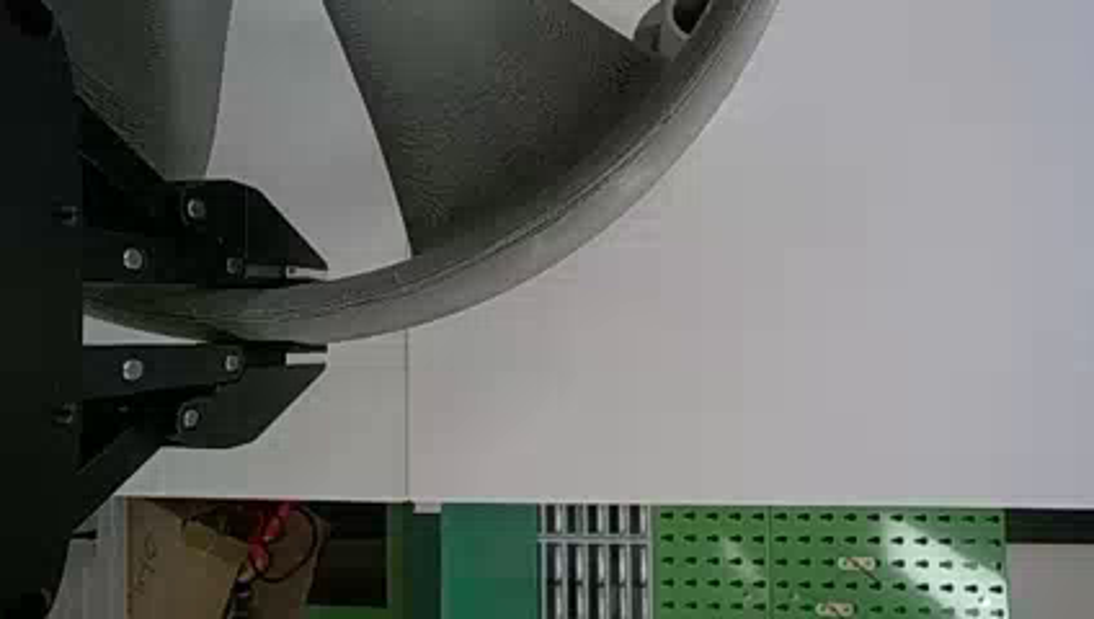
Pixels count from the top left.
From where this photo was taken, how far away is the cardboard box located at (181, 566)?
I'd estimate 743 mm.
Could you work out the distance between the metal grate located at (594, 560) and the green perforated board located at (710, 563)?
305 mm
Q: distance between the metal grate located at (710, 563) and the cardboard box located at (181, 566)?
Roughly 995 mm.
